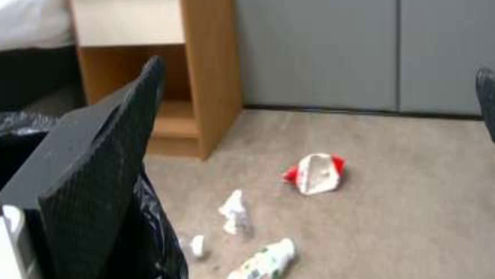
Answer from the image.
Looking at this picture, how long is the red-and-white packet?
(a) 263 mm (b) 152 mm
b
